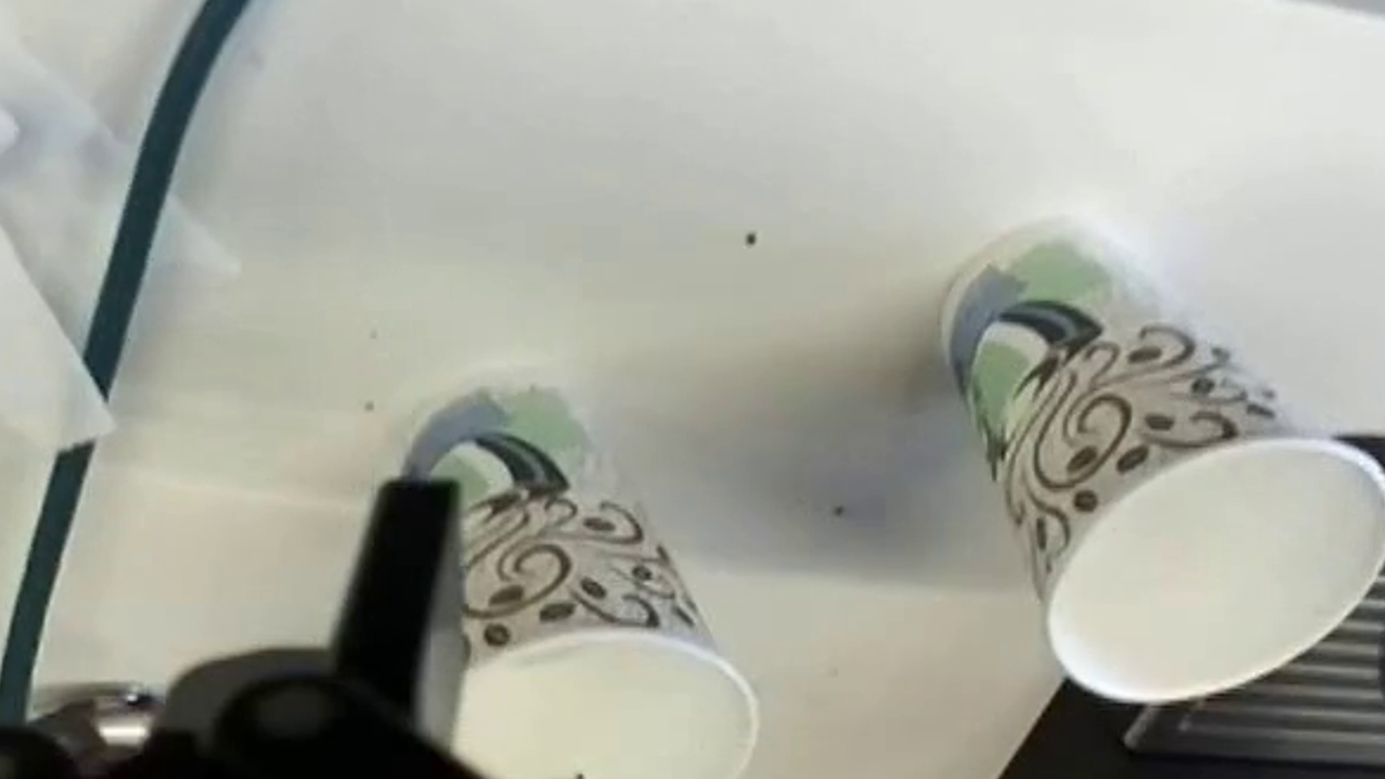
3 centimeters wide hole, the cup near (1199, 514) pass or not no
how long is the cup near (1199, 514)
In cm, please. Physically, the cup near (1199, 514) is about 12.4 centimeters in length.
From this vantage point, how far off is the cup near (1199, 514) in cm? The cup near (1199, 514) appears at a camera distance of 41.1 centimeters.
